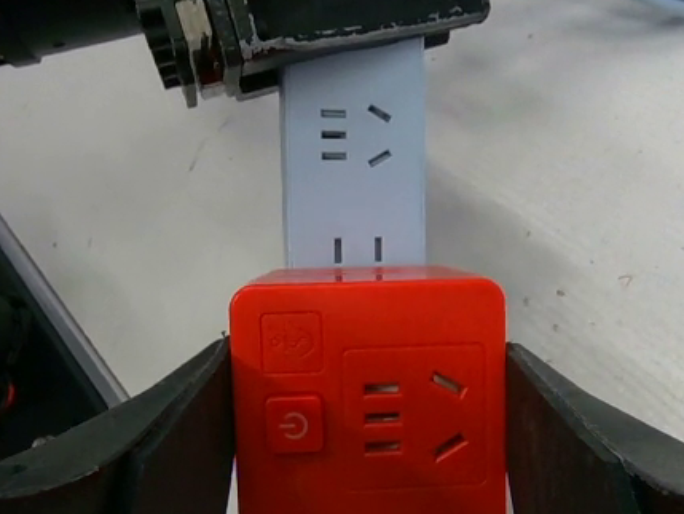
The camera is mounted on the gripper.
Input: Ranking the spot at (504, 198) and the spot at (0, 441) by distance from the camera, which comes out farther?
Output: the spot at (0, 441)
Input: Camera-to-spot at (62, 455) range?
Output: 3.3 inches
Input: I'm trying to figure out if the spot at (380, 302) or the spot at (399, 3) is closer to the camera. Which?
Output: the spot at (380, 302)
